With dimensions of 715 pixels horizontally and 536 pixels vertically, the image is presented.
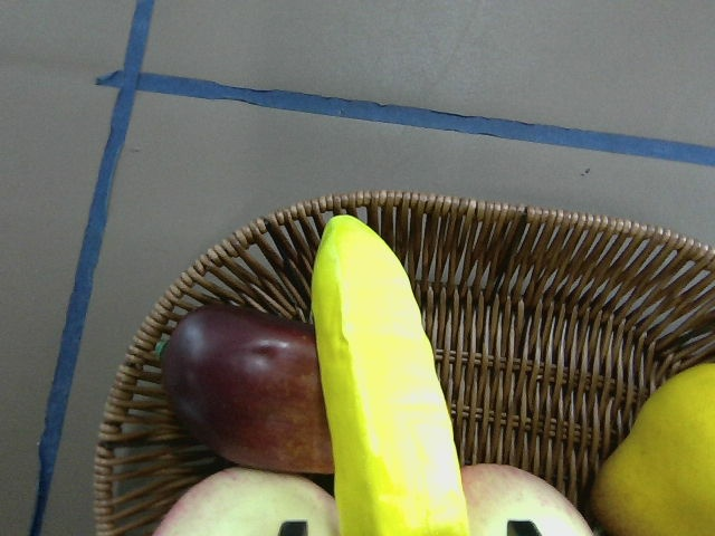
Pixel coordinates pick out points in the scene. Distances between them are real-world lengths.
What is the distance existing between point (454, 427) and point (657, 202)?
15.2 cm

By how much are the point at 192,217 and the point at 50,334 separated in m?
0.091

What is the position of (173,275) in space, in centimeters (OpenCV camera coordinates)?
(-9.3, 0.5, 26.0)

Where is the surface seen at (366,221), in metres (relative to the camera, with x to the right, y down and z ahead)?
(0.003, -0.019, 0.224)

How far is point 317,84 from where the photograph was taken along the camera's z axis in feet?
0.885

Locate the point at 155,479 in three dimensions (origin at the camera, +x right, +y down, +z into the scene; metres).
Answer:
(-0.087, 0.092, 0.221)

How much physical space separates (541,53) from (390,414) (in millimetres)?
212

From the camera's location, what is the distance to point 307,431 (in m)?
0.189

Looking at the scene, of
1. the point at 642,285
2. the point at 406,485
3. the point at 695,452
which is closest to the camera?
the point at 406,485

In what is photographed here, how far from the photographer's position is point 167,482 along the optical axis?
0.734ft

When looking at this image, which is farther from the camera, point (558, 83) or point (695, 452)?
point (558, 83)

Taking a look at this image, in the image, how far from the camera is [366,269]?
0.584ft

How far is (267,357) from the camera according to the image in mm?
194

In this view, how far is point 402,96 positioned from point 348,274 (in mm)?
132

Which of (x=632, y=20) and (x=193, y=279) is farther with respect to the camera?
(x=632, y=20)

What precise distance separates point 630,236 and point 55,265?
271mm

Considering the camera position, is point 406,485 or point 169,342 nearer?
point 406,485

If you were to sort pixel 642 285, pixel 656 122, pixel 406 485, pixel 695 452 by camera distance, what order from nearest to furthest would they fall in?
1. pixel 406 485
2. pixel 695 452
3. pixel 642 285
4. pixel 656 122

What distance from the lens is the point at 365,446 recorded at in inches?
5.95

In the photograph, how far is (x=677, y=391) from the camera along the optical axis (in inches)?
8.16

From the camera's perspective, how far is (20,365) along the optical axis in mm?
256

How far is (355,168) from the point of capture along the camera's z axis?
0.866 ft

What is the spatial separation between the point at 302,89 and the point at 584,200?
155mm
